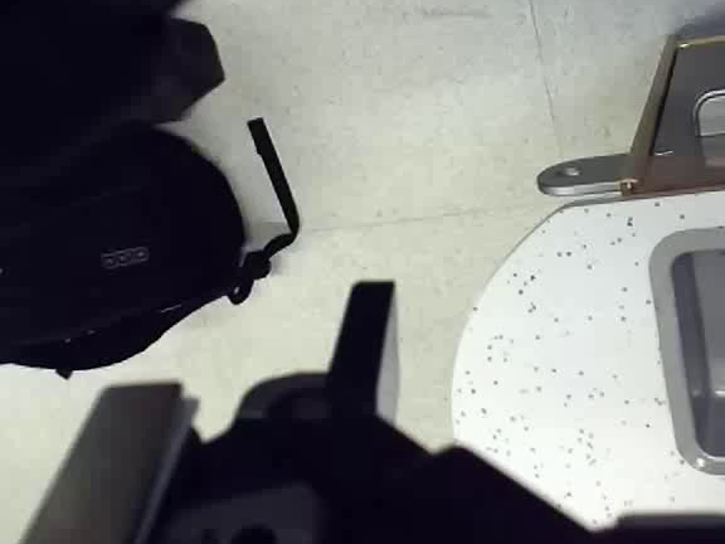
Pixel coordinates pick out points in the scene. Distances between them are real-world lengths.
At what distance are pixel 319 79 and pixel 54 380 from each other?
0.959 m

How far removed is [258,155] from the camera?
161.0 centimetres

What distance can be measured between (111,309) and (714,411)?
1.051m

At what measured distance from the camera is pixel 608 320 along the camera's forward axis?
26.14 inches

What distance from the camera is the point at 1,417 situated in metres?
2.180

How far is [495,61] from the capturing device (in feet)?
4.491

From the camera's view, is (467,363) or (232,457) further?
(467,363)

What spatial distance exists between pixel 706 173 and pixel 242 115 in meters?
1.090

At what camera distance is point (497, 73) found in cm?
137.8

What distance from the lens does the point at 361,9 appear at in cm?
143.0

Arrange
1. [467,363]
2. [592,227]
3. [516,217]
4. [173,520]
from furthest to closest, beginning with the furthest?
1. [516,217]
2. [467,363]
3. [592,227]
4. [173,520]

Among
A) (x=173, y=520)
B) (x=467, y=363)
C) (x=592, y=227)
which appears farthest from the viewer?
(x=467, y=363)

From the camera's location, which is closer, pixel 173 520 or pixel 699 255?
pixel 173 520

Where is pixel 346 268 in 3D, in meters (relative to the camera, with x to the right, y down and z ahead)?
(-0.024, -0.007, 1.652)

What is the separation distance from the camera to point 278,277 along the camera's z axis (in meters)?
1.709

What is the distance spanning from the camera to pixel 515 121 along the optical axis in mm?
1399

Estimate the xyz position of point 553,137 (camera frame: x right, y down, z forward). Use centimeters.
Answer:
(29.3, -20.6, 138.5)

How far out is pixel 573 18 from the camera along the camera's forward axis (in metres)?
1.288

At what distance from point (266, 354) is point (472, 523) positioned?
1722 mm

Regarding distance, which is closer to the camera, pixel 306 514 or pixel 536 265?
pixel 306 514

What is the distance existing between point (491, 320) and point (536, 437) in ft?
0.340

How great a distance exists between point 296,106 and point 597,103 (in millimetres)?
508

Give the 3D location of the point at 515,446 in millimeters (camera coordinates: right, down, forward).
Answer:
(124, 141, 746)
